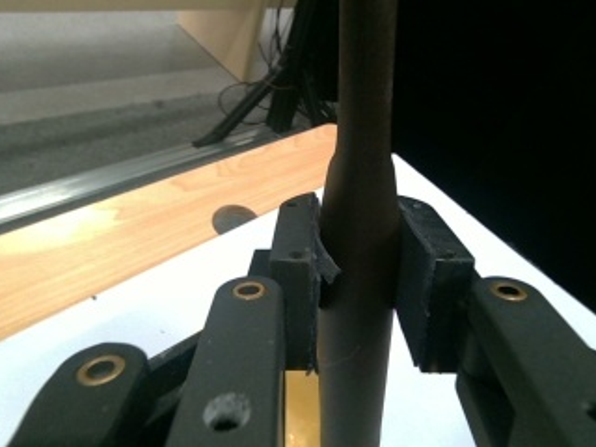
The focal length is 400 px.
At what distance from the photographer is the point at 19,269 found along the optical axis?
12.53 inches

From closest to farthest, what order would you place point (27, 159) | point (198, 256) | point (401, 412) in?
point (401, 412) < point (198, 256) < point (27, 159)

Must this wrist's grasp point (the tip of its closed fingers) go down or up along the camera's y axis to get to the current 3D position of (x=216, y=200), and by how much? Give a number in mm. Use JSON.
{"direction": "up", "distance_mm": 31}

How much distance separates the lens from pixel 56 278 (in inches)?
12.65

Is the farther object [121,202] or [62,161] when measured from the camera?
[62,161]

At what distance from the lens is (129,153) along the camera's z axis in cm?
137.1

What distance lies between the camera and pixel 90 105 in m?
1.485

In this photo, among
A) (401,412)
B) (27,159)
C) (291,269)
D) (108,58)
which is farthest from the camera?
(108,58)

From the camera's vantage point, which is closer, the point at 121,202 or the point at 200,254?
the point at 200,254

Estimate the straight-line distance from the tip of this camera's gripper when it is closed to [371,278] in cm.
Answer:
2.2

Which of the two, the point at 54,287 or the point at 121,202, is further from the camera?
the point at 121,202

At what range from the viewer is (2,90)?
1.407 m

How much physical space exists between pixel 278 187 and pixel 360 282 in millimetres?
385

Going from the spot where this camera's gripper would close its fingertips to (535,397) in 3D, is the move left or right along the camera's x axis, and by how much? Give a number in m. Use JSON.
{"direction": "right", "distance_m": 0.017}

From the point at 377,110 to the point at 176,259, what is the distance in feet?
0.947

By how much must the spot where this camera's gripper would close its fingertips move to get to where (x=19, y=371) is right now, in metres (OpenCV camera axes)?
(-0.188, 0.086, 0.143)

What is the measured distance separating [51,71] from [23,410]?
5.480 ft

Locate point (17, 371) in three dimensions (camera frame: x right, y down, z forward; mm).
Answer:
(-175, 92, 255)

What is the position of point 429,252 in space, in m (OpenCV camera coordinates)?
(0.026, 0.006, 0.078)

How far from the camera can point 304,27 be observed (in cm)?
142.5

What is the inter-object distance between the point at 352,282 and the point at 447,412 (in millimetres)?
279

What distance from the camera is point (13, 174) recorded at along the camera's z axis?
119.1cm

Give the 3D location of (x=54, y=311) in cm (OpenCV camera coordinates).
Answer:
(-18.1, 6.6, 30.3)

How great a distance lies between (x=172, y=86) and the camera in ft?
5.592

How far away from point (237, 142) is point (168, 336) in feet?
4.381

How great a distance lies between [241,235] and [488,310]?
1.060 feet

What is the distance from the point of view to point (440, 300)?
0.077 metres
